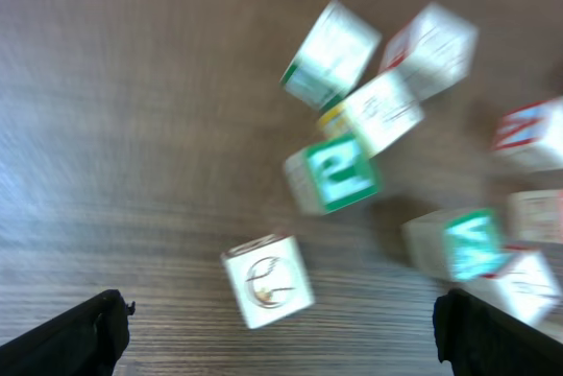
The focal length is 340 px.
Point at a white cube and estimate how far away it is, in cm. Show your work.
Position in the image: (263, 262)
Edges: (234, 291), (304, 266)
Size in pixels = √((304 − 234)² + (291 − 266)²) = 74 px
Real size ≈ 3.0 cm
Depth = focal length × real size ÷ size in pixels = 340 × 3.0 ÷ 74 = 13.8 cm
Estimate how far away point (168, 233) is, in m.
0.16
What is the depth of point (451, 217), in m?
0.17
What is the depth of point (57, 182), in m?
0.15
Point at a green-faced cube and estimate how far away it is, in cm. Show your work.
Position in the image: (331, 171)
Edges: (319, 144), (344, 206)
Size in pixels = √((344 − 319)² + (206 − 144)²) = 67 px
Real size ≈ 2.9 cm
Depth = focal length × real size ÷ size in pixels = 340 × 2.9 ÷ 67 = 14.7 cm
